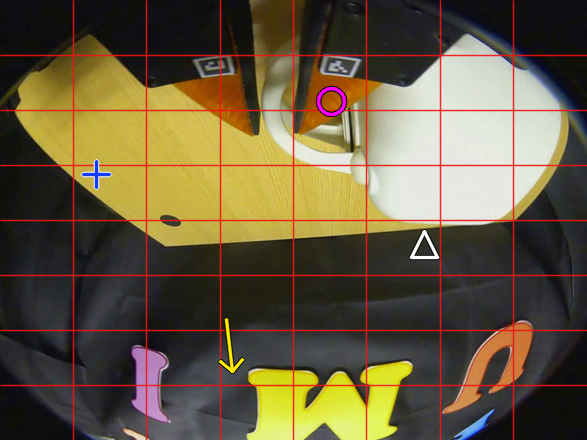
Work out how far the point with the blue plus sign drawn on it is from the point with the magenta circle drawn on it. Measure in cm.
46.2 cm
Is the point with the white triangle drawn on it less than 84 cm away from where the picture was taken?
Yes
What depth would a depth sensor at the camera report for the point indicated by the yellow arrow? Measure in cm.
34.8 cm
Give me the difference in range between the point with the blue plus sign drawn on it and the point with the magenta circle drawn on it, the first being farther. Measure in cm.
19.5 cm
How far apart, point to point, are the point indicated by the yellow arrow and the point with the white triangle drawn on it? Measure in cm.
54.1 cm
